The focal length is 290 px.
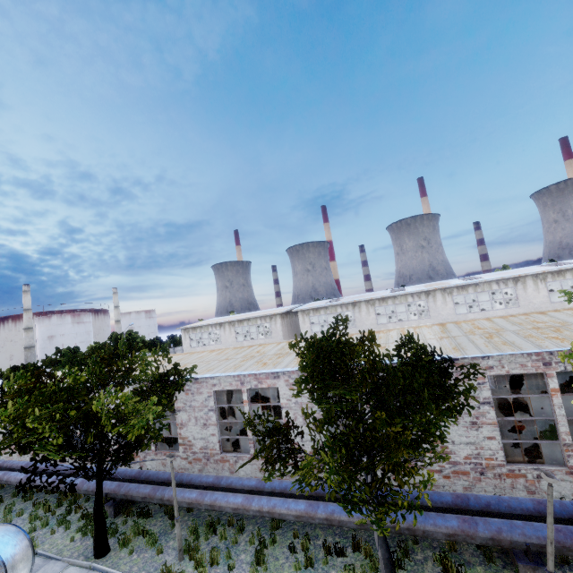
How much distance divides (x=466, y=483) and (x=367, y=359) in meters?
8.34

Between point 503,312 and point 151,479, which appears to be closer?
point 151,479

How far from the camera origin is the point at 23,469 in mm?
8953

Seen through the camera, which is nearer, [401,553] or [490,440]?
[401,553]

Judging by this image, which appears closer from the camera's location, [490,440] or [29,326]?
[490,440]

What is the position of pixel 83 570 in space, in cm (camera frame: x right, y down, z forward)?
(-686, 961, 969)

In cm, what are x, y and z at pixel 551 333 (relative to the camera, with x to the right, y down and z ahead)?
(1029, 182, 1111)

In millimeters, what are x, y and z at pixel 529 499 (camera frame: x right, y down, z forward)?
(6927, 6059, 8164)

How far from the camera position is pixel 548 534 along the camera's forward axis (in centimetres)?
607

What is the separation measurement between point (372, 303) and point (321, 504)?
26145mm

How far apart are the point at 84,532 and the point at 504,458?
16226mm

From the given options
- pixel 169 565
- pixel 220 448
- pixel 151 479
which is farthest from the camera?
pixel 220 448

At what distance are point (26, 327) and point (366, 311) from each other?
277ft

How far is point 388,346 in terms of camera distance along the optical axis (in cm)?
1373

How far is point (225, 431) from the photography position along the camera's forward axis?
2027cm

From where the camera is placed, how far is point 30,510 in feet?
45.6

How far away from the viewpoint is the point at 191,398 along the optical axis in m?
15.1

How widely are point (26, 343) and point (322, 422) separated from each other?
94.0 meters

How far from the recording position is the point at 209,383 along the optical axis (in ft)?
48.3

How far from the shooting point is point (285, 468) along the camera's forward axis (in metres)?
7.16

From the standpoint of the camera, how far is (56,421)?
9773 mm

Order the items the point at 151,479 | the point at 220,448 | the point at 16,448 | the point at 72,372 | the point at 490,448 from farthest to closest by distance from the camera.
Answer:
the point at 220,448, the point at 151,479, the point at 72,372, the point at 490,448, the point at 16,448

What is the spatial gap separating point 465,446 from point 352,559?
5.48 m
